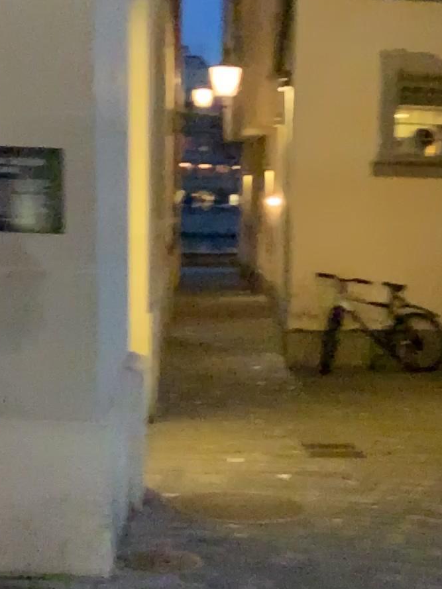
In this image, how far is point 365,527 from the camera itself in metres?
4.57

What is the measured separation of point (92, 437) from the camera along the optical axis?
3.68 metres

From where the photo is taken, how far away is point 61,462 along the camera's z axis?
145 inches

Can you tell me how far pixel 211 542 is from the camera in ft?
14.0
